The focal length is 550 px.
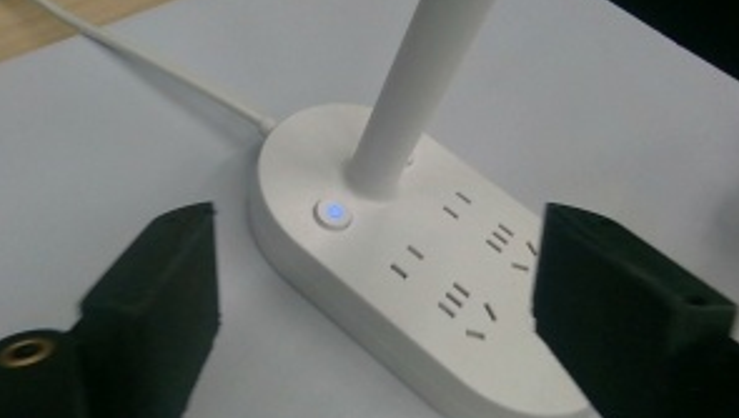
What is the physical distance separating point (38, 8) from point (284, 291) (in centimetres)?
23.9

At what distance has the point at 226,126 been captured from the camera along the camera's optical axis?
279mm

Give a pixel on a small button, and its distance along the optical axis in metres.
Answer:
(334, 211), 0.229 metres

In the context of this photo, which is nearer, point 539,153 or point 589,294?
point 589,294

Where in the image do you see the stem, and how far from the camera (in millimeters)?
[424, 66], 186 millimeters

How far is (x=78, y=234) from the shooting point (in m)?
0.220

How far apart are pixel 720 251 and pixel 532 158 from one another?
0.125m

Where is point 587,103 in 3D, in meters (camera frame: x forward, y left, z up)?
(0.394, -0.152, 0.074)

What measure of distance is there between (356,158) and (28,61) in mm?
180

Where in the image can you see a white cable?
(108, 38)

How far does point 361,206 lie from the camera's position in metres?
0.237

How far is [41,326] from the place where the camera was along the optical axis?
195mm

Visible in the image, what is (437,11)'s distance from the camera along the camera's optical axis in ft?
0.560

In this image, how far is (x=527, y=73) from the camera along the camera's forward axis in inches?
15.50

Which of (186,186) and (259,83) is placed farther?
(259,83)

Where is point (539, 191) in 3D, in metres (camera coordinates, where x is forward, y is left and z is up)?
(0.325, -0.098, 0.010)

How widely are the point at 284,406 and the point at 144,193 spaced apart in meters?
0.114

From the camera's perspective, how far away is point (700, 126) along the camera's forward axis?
42.3 cm

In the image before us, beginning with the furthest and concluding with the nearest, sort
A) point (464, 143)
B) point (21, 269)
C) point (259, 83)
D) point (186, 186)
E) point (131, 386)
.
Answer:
point (464, 143), point (259, 83), point (186, 186), point (21, 269), point (131, 386)

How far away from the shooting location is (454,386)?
20.8 cm
